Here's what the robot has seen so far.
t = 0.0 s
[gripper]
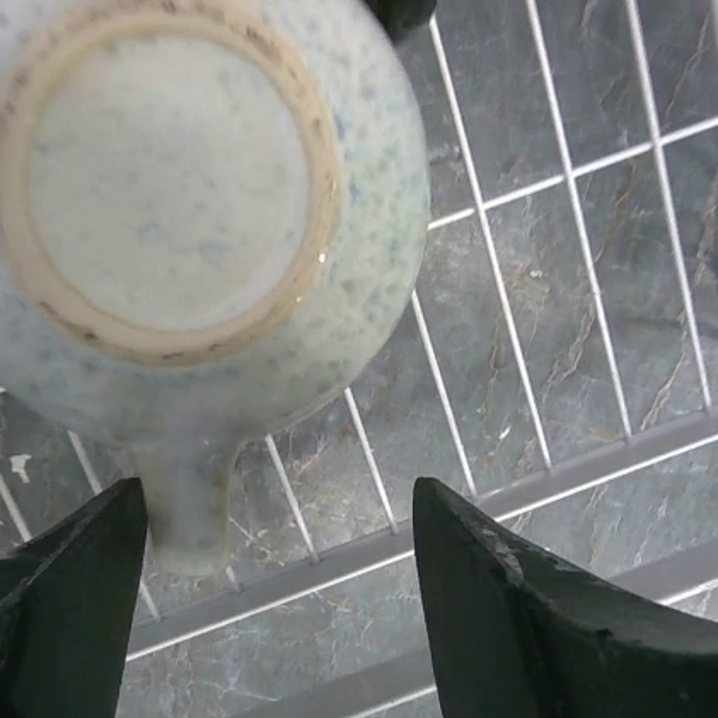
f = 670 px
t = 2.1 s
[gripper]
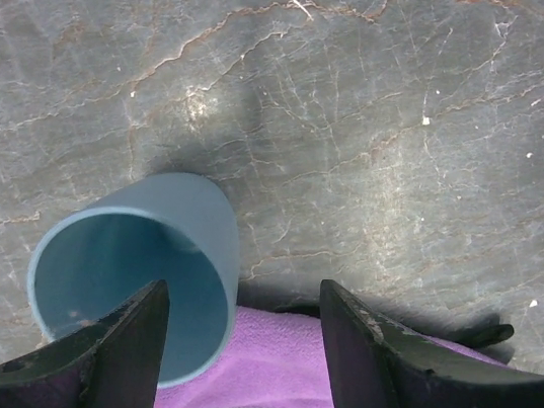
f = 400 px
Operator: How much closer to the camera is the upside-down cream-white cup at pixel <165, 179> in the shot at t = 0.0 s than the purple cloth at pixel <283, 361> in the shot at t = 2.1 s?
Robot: 5.3 in
